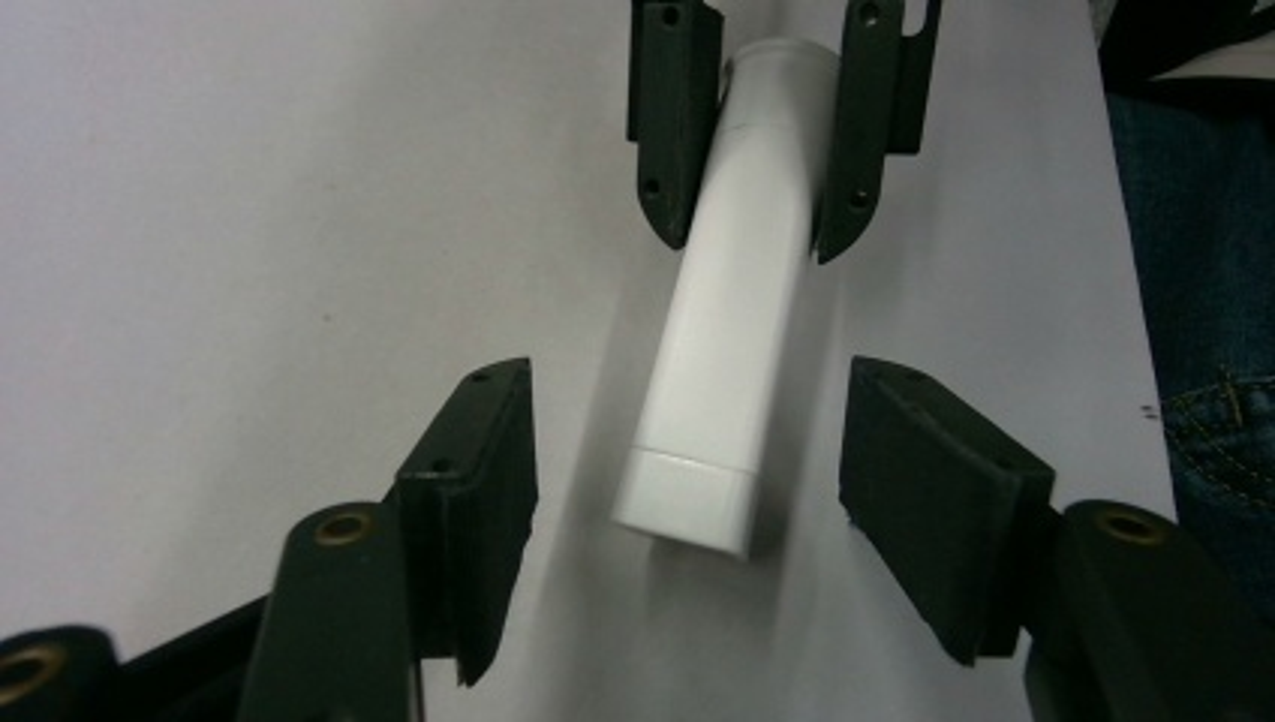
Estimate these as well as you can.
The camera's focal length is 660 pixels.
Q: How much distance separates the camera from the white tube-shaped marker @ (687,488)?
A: The depth is 0.097 m.
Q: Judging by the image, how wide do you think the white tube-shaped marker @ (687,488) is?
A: Somewhere near 0.019 m.
